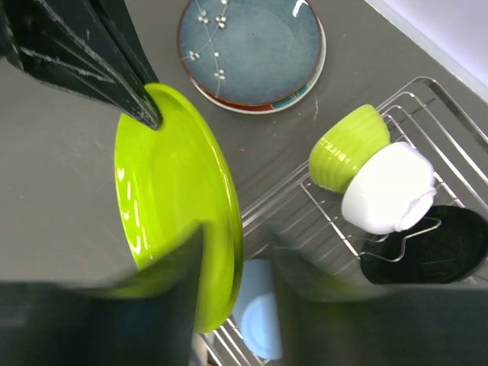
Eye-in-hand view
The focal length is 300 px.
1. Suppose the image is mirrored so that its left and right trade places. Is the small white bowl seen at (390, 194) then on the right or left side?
Left
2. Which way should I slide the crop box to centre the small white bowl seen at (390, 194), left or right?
Right
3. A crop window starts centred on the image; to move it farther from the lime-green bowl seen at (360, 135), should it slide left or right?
Left
